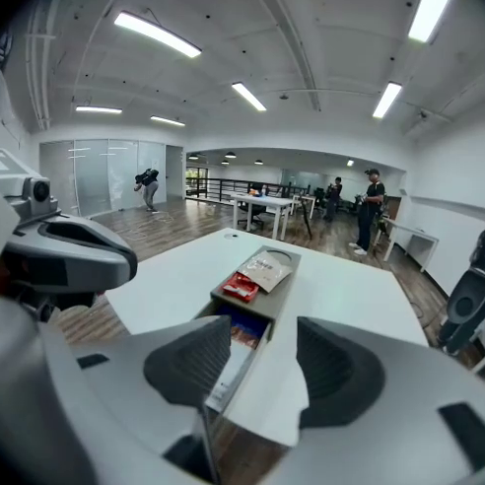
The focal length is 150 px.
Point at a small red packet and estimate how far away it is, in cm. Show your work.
Position in the image: (240, 287)
Endpoints: (227, 280), (256, 294)
Size in pixels = sqrt((256 - 227)^2 + (294 - 280)^2) = 32 px
Actual size: about 5.6 cm
Depth = focal length * actual size / size in pixels = 150 * 5.6 / 32 = 26.2 cm
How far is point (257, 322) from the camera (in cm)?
23.1
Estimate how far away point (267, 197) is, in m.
2.444
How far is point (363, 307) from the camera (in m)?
0.322
